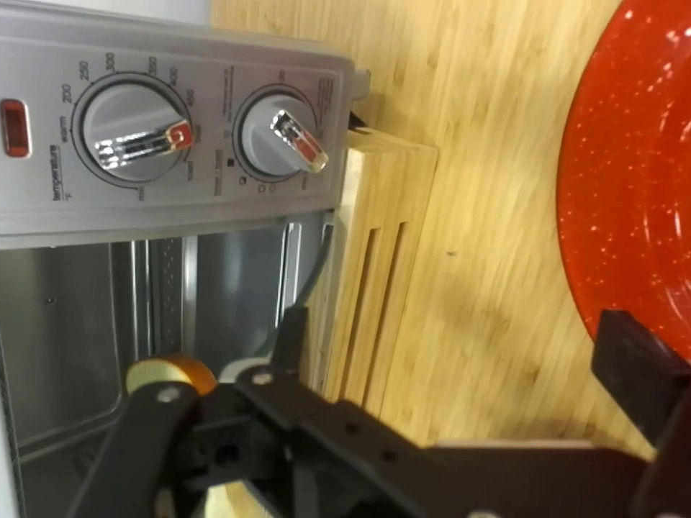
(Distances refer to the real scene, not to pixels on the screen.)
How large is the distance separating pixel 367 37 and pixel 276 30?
0.10 m

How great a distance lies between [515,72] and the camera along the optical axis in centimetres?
27.9

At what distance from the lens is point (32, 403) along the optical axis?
1.502 feet

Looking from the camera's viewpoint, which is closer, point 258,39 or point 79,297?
point 258,39

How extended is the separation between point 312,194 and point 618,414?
190mm

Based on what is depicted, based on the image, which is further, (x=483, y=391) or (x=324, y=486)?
(x=483, y=391)

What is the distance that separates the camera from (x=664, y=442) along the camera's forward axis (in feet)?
0.28

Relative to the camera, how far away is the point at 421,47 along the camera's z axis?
0.32 meters

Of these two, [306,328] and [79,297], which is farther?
[79,297]

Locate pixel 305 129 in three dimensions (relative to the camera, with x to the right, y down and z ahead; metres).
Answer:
(-0.017, -0.055, 0.223)

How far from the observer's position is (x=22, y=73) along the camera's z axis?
0.17 meters

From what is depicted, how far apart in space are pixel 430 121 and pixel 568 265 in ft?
0.41

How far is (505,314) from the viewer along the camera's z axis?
1.002ft

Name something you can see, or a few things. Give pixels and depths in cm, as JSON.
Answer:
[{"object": "larger dial", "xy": [131, 129], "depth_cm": 18.1}]

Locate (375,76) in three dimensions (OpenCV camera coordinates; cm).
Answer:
(2.0, -12.0, 34.8)

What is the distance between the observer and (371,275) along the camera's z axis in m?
0.31

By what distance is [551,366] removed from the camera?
0.29m

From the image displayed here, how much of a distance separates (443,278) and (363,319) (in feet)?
0.19
